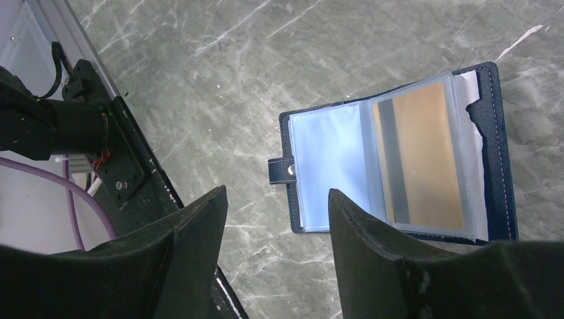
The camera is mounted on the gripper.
Operator: Someone sharing the camera's viewpoint is told to glance toward the tan credit card at column 422, row 194. With 12 o'clock straight ahead, should they glance nearer 3 o'clock or 9 o'clock?
Robot: 3 o'clock
Operator: Would an arrow drawn from the gripper pointing away from the tan credit card at column 422, row 194 aim to the right or left?
Robot: left
